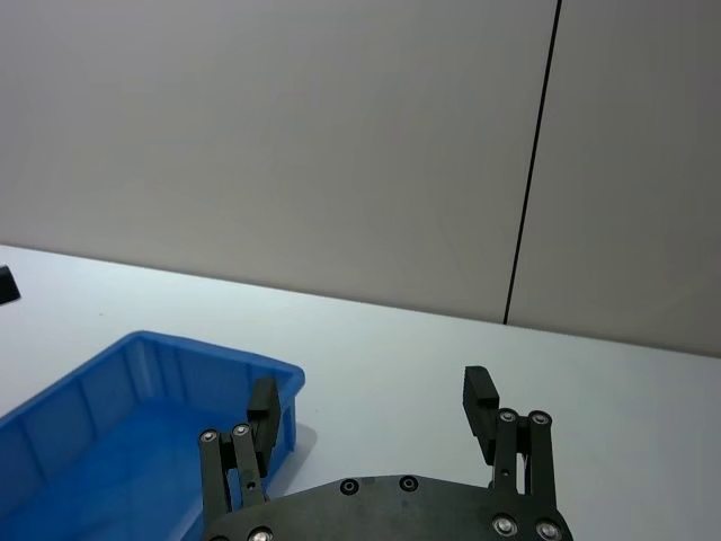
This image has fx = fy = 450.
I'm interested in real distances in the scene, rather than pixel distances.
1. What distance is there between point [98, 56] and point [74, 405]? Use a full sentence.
Between point [98, 56] and point [74, 405], the distance is 47.2 cm.
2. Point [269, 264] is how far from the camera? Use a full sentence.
The distance between the lens and point [269, 264] is 65.3 cm.
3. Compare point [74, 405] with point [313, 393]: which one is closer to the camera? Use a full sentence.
The nearer to the camera, of point [74, 405] and point [313, 393], is point [74, 405].
